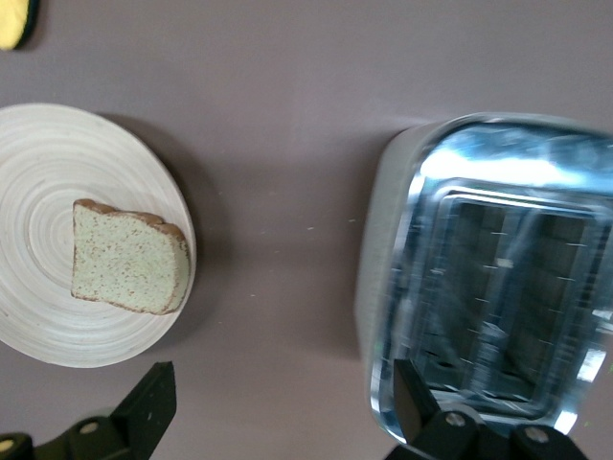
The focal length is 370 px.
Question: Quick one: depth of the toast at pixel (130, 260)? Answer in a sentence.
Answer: The toast at pixel (130, 260) sits 0.407 meters from the camera.

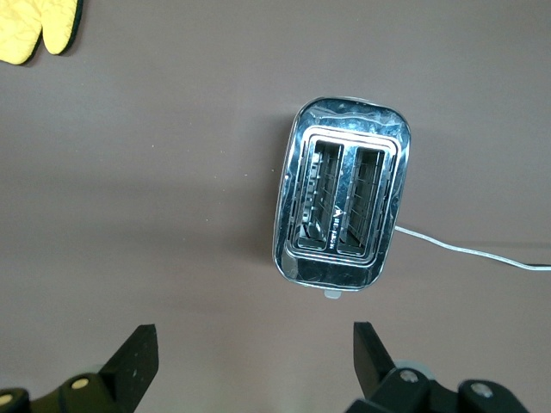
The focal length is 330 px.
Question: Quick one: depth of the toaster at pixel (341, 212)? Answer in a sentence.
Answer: The toaster at pixel (341, 212) sits 0.430 meters from the camera.

